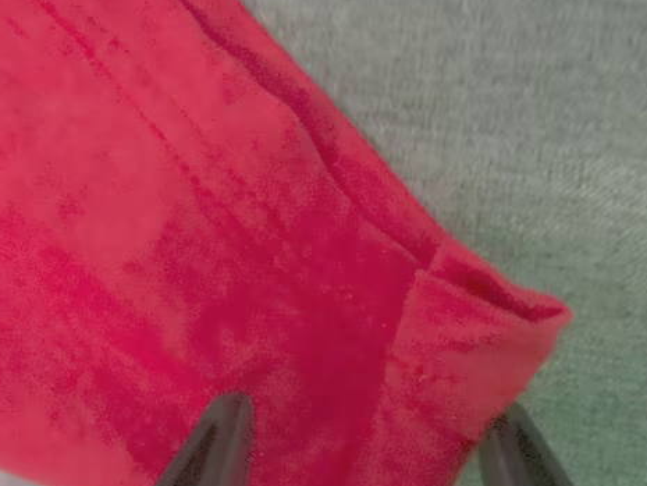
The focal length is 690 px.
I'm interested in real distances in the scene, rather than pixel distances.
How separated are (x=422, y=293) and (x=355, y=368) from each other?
0.057 ft

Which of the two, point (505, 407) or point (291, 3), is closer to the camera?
point (505, 407)

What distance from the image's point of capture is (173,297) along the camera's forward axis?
0.119 m

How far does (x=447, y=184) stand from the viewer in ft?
0.390

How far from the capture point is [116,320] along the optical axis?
0.399 feet

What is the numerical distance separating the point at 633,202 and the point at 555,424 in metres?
0.039

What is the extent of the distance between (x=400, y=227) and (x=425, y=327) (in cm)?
1.9

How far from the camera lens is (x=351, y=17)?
126mm

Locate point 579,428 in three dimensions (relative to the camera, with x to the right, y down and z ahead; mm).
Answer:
(43, 31, 111)

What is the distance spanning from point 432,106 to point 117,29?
0.056 meters

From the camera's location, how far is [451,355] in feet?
0.341

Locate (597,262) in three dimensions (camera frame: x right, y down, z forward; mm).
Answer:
(45, 3, 112)

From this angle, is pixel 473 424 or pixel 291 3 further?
pixel 291 3

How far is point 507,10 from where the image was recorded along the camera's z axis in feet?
0.392

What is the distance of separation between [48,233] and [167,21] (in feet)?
0.138

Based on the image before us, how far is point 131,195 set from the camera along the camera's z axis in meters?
0.123

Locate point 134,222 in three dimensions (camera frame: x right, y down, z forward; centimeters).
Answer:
(-3.2, -0.3, 12.2)

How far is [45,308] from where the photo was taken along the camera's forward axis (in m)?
0.124

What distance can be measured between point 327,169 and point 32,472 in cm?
7.6

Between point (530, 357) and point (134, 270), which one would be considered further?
point (134, 270)

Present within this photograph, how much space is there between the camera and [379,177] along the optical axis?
11.9 centimetres
